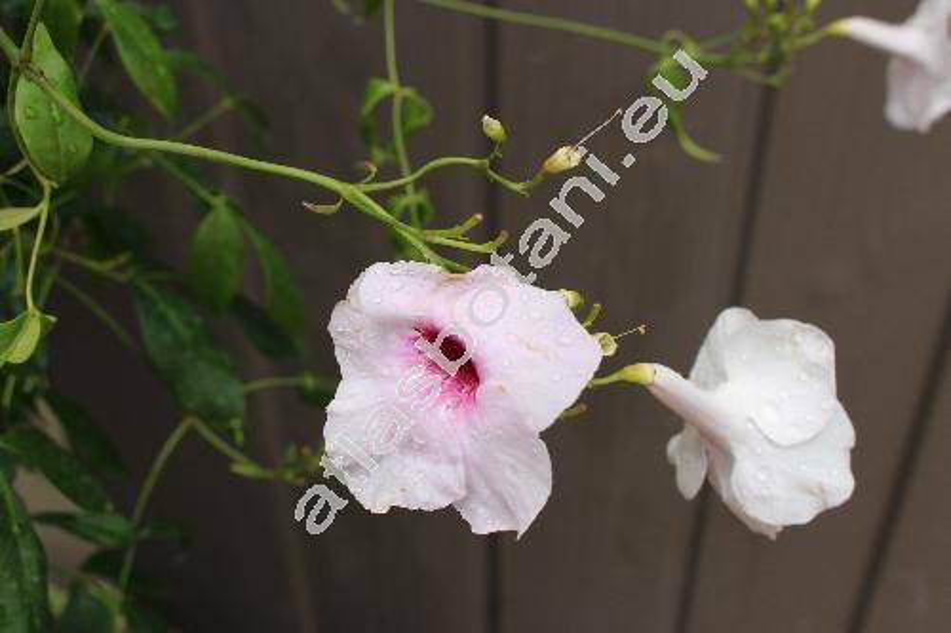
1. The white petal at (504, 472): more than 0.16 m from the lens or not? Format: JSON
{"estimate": true}
